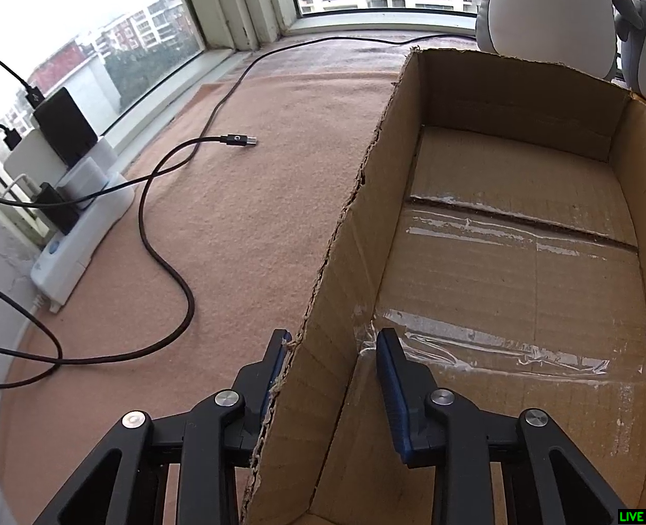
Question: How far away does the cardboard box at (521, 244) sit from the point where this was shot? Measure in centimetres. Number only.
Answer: 14.2

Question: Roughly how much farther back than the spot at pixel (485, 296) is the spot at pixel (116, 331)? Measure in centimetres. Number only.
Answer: 3.5

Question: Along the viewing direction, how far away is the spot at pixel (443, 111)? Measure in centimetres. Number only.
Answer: 19.1

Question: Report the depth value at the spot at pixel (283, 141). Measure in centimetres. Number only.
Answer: 23.5

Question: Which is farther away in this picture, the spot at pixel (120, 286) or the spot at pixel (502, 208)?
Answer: spot at pixel (120, 286)

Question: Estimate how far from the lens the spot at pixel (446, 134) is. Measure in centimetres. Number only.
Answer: 19.6

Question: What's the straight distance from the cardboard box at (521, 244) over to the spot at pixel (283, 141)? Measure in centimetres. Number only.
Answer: 18.5

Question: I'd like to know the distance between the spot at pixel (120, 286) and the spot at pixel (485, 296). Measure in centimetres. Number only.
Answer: 22.2

